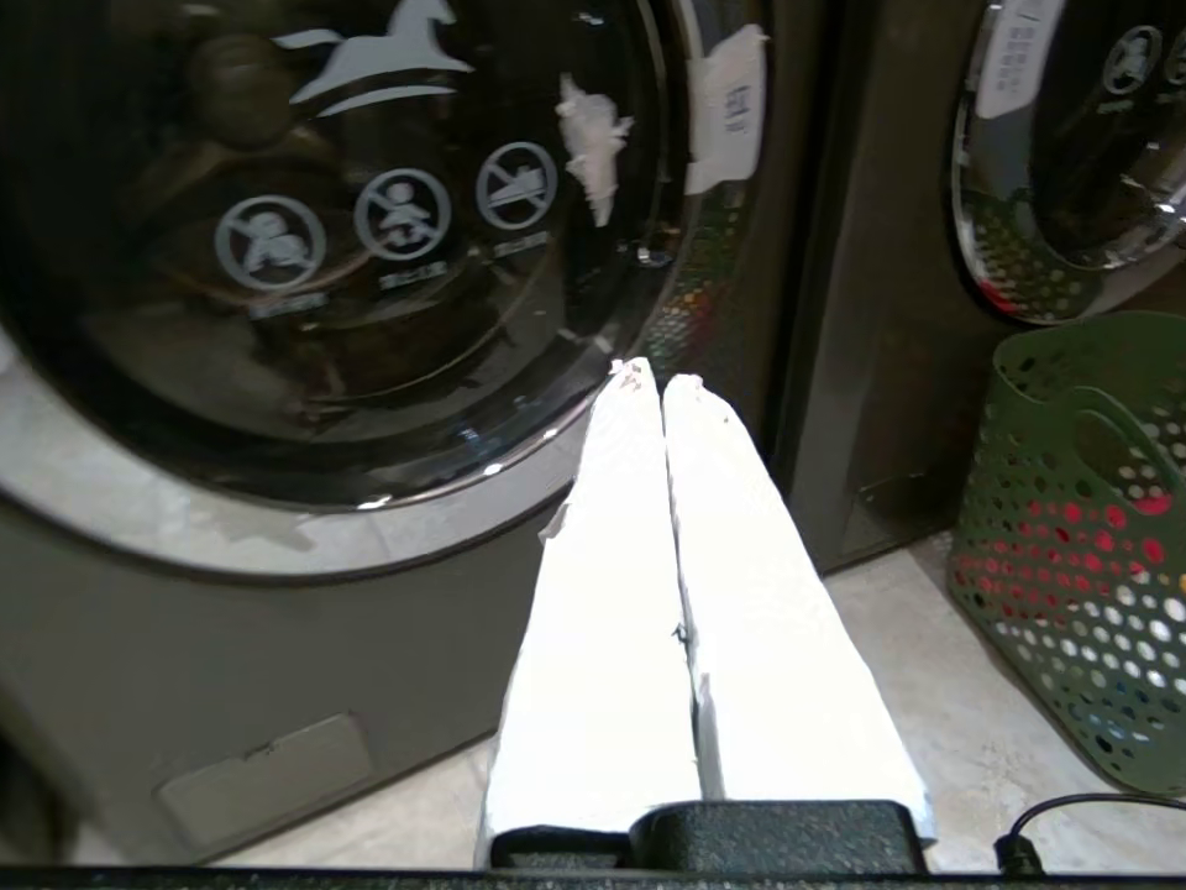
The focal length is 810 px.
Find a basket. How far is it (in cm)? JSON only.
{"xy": [1165, 558], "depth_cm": 64.4}
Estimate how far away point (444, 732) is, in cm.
76.4
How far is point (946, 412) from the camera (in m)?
0.860
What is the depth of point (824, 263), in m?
0.686
